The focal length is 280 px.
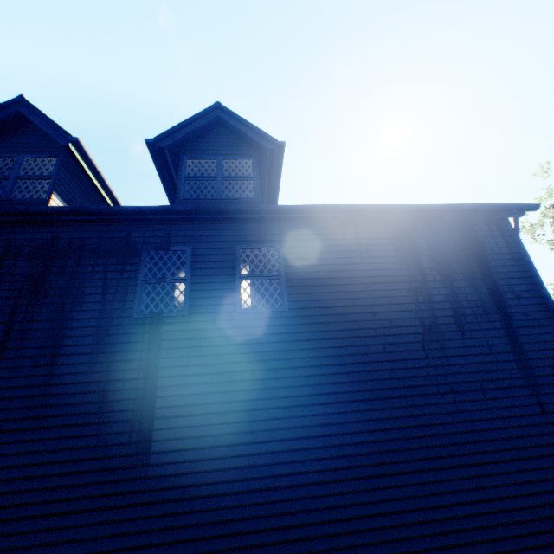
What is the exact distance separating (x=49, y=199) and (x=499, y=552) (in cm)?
1111

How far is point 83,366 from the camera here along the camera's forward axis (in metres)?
4.97

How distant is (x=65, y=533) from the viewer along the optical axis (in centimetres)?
402

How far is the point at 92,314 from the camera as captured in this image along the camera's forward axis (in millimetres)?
5371

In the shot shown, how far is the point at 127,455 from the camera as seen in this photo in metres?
4.47

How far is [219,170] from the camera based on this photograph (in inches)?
293

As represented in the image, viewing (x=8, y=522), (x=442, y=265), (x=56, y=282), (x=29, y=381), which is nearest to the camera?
(x=8, y=522)

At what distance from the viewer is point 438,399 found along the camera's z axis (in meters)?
5.25

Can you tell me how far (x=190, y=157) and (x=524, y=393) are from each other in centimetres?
935

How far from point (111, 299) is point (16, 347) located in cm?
172

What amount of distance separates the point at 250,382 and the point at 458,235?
20.2 ft

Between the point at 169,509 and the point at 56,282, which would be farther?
the point at 56,282

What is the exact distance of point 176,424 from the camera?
4.71 m

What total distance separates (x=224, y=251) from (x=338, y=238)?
8.88 feet

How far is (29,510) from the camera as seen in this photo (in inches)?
161

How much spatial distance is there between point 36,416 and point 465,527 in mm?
7214

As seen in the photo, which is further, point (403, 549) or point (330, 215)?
point (330, 215)

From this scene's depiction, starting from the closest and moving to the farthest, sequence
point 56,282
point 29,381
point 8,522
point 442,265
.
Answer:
point 8,522
point 29,381
point 56,282
point 442,265

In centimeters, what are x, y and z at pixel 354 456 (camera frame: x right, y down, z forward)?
(133, 307, 474)

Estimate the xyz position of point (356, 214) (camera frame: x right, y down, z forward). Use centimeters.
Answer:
(193, -153, 677)

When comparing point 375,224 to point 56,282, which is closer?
point 56,282

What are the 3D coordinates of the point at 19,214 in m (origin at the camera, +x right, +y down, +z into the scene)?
(-5.36, -1.31, 5.76)

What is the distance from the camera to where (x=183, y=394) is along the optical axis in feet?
16.1
